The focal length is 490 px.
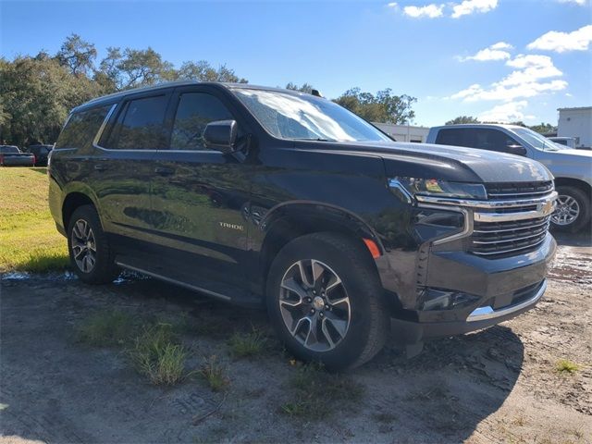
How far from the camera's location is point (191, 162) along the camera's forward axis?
4078 millimetres

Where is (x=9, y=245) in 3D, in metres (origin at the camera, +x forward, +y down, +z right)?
(7.47, 0.36, -4.36)

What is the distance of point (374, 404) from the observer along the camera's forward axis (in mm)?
2949

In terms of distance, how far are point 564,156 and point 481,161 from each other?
22.4 feet

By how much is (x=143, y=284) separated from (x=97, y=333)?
70.3 inches

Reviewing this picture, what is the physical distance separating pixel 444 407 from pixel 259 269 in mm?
1585

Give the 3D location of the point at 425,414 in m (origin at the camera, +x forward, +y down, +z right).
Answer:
(2.86, 1.12, 0.75)

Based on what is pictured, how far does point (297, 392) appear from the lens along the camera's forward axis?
3020 mm

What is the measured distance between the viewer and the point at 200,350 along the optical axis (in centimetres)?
371

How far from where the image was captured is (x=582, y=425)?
109 inches

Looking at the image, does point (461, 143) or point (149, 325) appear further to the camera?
point (461, 143)

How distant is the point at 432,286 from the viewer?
285cm

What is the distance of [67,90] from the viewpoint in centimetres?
4131

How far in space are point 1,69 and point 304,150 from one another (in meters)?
46.8

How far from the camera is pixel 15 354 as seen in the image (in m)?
3.70

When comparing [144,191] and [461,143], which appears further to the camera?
[461,143]

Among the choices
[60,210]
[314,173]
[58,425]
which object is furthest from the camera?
[60,210]

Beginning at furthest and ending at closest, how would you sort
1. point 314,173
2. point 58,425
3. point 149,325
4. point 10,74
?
1. point 10,74
2. point 149,325
3. point 314,173
4. point 58,425

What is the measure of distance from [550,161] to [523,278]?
264 inches

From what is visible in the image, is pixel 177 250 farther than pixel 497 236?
Yes

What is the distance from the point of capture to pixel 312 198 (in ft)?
10.6

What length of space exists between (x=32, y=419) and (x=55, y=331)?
4.69 feet

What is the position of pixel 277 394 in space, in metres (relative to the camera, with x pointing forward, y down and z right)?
(3.05, 1.08, -0.12)
